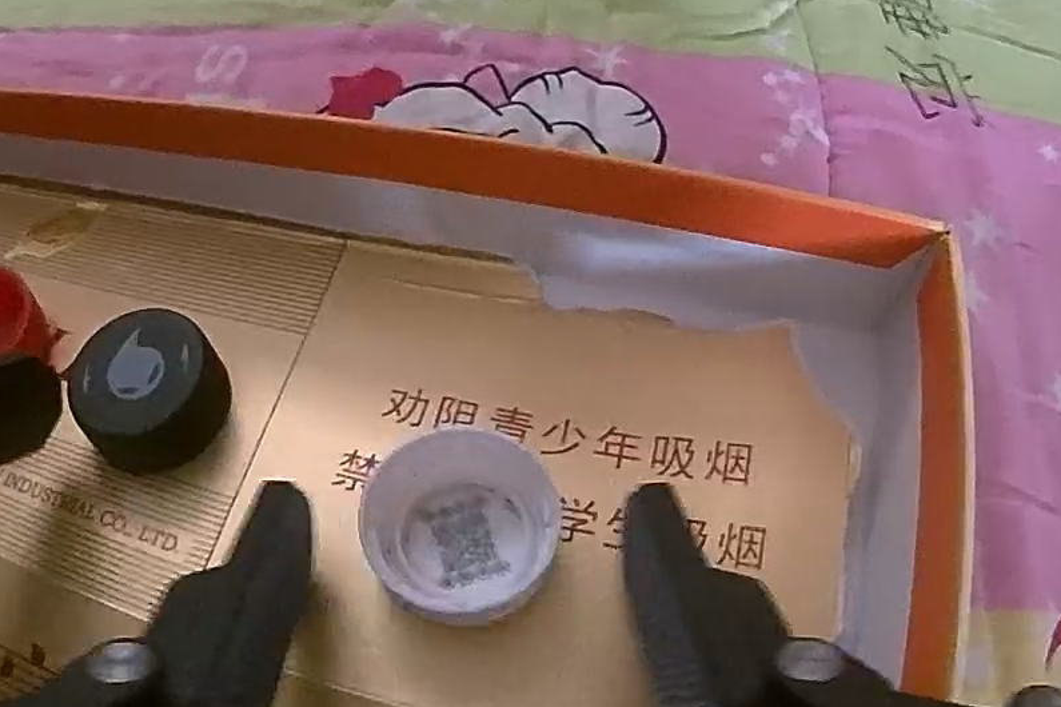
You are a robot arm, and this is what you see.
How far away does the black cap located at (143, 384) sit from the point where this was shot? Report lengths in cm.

13.7 centimeters

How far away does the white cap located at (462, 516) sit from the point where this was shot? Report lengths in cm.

12.9 centimeters

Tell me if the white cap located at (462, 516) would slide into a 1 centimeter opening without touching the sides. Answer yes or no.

no

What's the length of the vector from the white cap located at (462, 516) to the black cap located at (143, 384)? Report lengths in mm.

61 millimeters

